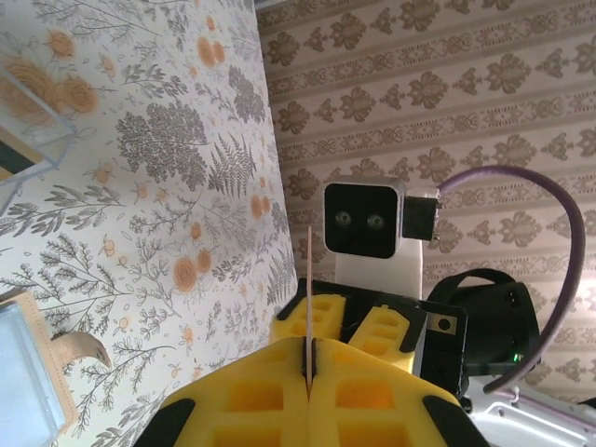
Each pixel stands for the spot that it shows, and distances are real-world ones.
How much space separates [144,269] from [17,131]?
0.154 metres

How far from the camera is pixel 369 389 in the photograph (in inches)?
2.77

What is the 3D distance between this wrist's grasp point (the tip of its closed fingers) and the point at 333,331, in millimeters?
75

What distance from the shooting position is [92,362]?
28.5cm

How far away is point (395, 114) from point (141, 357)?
0.598m

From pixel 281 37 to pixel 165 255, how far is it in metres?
0.567

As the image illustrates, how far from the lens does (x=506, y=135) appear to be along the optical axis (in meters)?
0.648

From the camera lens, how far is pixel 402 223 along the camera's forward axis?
0.189 m

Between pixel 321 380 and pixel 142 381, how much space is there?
1.061 feet

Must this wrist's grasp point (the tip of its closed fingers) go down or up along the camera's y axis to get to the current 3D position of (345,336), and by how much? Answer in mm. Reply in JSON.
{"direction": "down", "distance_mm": 21}

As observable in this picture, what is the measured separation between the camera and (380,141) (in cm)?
71.7

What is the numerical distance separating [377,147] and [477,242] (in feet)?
0.874

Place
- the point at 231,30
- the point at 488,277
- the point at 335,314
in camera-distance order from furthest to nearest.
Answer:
the point at 231,30
the point at 488,277
the point at 335,314

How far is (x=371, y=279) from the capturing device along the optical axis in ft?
0.672

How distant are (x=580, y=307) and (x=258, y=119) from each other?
0.683 m

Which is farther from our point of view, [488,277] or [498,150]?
[498,150]

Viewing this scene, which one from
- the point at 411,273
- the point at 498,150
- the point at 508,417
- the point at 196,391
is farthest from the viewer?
the point at 498,150

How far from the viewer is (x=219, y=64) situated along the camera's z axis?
0.529m

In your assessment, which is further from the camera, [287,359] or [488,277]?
[488,277]

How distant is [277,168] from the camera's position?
70.8cm

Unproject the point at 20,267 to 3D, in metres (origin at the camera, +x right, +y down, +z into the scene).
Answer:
(-0.189, 0.029, 0.241)

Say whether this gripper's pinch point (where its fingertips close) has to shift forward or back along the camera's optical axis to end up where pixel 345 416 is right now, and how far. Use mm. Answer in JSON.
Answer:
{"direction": "back", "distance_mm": 36}

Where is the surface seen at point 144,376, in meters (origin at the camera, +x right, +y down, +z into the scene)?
(-0.145, 0.141, 0.333)

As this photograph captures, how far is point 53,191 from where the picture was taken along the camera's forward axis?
0.881ft

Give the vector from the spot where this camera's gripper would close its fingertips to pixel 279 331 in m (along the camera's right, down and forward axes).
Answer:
(-0.011, 0.011, 0.060)

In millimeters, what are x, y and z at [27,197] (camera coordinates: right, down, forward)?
(-191, -18, 250)

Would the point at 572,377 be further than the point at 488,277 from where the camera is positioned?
Yes
